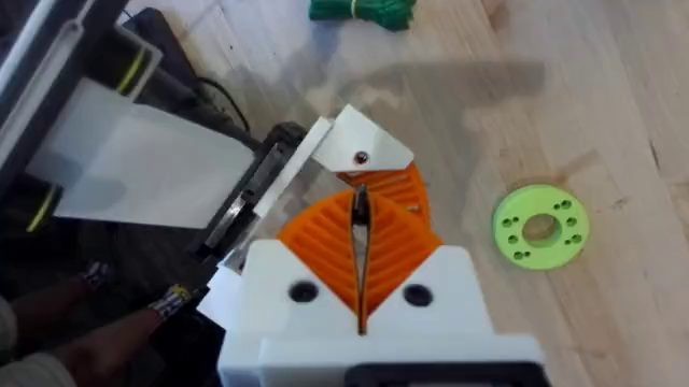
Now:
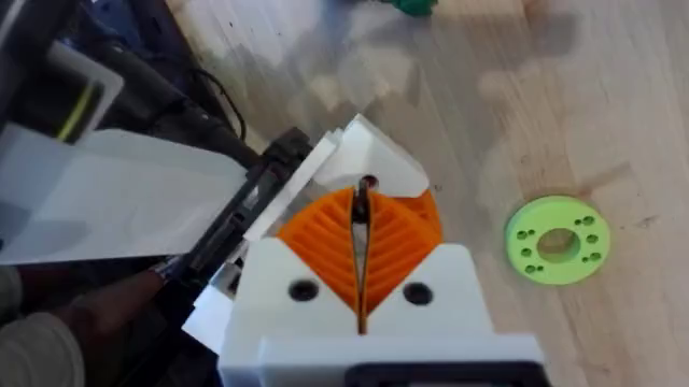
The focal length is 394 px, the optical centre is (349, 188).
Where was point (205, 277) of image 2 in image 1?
[217, 257]
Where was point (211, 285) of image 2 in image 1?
[224, 266]
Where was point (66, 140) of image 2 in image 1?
[122, 93]
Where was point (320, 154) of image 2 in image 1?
[316, 134]
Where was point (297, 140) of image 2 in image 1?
[296, 127]
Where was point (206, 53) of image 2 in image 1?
[208, 73]
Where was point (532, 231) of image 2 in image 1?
[516, 218]
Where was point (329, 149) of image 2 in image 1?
[325, 129]
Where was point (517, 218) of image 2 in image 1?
[501, 207]
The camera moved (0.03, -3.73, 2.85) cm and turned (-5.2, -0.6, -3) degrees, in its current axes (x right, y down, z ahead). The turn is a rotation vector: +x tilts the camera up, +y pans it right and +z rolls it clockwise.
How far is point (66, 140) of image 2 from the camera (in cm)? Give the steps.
In image 1: (122, 93)
Lens distortion: small
Corrected for the turn = (122, 93) rotated by (5.2, 0.6, 3) degrees = (128, 43)
Disparity in y = 43 - 140 = -97 px
Pixels from centre = 43 - 188 = -145 px
Depth = (focal length * move down - pixels from centre * move ahead) / disparity = (394 * (-3.73) - (-145) * 2.85) / (-97) = (-1469.62 - (-413.25)) / (-97) = -1056.37 / (-97) = 10.9 cm
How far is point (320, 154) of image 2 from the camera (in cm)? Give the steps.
In image 1: (316, 134)
Lens distortion: small
Corrected for the turn = (316, 134) rotated by (5.2, 0.6, 3) degrees = (323, 95)
Disparity in y = 95 - 154 = -59 px
Pixels from centre = 95 - 188 = -93 px
Depth = (focal length * move down - pixels from centre * move ahead) / disparity = (394 * (-3.73) - (-93) * 2.85) / (-59) = (-1469.62 - (-265.05)) / (-59) = -1204.57 / (-59) = 20.4 cm
